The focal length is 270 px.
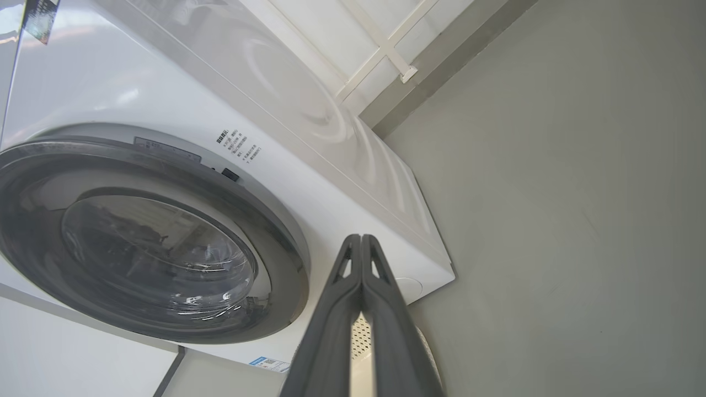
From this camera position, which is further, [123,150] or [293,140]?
[293,140]

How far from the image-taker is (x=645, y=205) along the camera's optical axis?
344 millimetres

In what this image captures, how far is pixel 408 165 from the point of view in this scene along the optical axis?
84.9cm

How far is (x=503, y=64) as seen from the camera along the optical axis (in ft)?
2.574

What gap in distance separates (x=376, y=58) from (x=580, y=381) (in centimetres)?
99.7

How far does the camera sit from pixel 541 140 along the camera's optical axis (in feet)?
1.751

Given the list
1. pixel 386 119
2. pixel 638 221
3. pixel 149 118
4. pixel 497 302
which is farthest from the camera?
pixel 386 119

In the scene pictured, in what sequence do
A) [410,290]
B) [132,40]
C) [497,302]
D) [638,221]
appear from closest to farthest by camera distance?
[132,40], [638,221], [497,302], [410,290]

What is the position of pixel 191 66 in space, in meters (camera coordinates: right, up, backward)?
(-0.173, 0.139, -0.276)

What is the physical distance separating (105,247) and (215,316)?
22.1 centimetres

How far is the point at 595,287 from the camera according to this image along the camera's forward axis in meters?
0.339

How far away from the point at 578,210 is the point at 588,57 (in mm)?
392

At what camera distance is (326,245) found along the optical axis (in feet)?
1.373

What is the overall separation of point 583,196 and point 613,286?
0.148 m

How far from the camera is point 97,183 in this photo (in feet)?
1.020

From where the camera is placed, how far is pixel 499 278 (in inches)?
17.51

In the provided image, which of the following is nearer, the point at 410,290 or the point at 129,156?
the point at 129,156

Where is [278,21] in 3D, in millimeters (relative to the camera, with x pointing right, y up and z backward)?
(-261, 608, -900)

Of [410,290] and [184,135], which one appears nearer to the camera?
[184,135]

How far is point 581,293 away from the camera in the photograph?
1.142ft

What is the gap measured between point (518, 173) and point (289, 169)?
0.455 meters

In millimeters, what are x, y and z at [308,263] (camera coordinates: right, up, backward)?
(-69, -96, -396)

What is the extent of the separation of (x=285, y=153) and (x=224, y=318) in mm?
349
